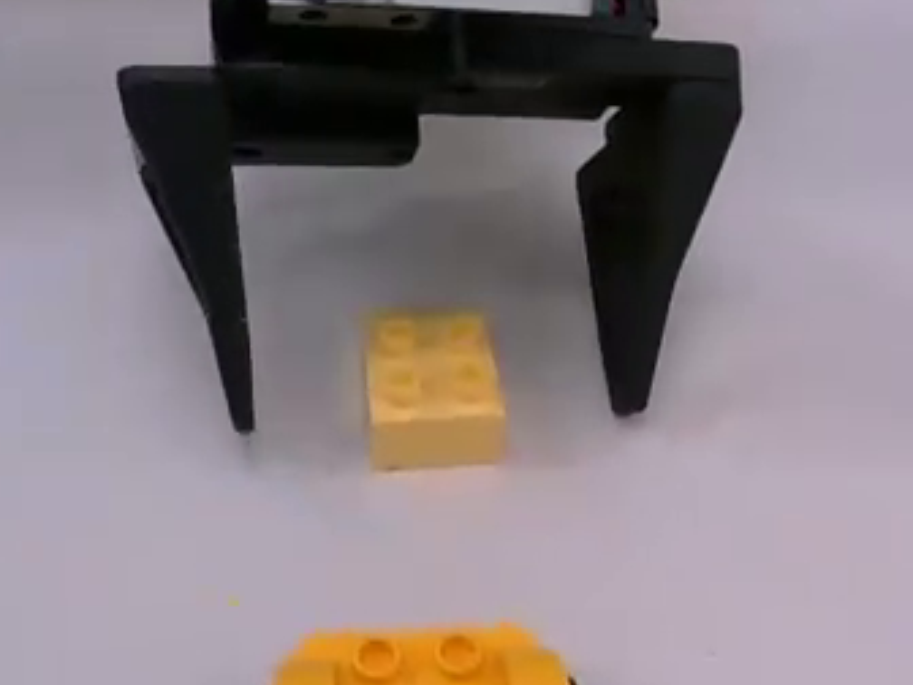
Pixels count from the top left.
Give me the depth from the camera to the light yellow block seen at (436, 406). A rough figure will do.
Maybe 25 centimetres.

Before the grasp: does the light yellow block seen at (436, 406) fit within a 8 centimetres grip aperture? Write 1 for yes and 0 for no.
1

